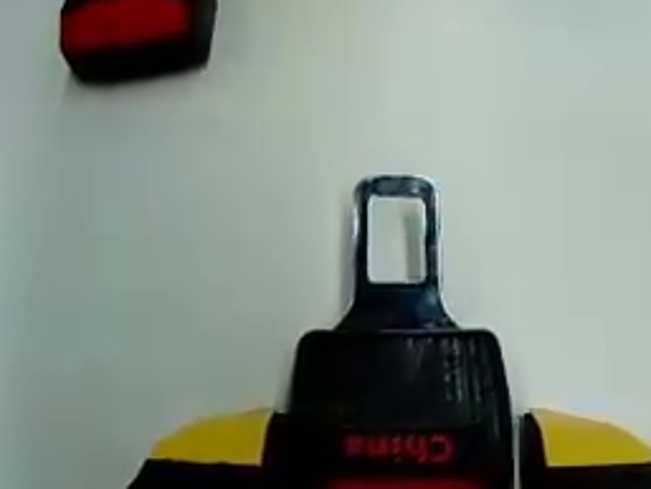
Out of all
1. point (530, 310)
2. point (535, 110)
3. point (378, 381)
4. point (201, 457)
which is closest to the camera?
point (201, 457)

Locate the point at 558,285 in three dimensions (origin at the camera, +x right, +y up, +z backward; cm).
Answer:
(6.6, -1.3, -14.4)

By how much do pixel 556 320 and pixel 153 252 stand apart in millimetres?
118

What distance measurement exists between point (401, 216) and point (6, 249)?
12.9 cm

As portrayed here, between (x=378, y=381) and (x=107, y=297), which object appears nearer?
(x=378, y=381)

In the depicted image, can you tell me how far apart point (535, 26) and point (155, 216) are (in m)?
0.150

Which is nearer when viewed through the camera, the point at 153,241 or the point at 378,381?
the point at 378,381

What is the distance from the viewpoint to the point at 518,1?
18.3 centimetres

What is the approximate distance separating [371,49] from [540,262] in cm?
9.2

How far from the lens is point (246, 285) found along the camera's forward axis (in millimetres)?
150

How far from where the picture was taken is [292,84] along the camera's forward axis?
0.173m

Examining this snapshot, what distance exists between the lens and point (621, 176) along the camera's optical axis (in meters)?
0.155

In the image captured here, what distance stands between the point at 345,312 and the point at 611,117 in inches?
4.41

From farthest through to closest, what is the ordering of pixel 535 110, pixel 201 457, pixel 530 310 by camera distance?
pixel 535 110
pixel 530 310
pixel 201 457

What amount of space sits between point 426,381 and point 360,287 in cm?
3.3

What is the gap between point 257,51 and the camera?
179 mm

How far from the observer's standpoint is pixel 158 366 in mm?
143

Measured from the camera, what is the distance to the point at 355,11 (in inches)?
7.22

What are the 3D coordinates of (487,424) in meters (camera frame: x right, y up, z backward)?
(0.035, -0.041, -0.111)

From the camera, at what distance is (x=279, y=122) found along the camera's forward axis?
0.551ft

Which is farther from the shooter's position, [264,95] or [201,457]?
[264,95]

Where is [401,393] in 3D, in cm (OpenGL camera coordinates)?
(1.7, -3.4, -11.7)

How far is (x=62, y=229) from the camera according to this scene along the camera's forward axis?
159 mm
